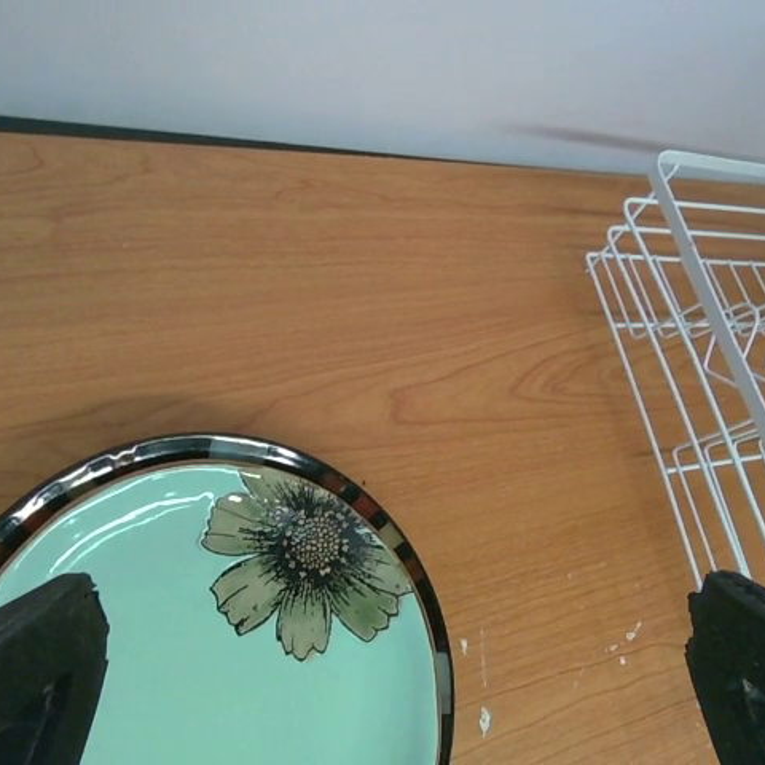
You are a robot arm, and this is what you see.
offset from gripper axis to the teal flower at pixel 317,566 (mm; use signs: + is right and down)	(-35, 132)
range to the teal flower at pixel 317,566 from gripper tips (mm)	212
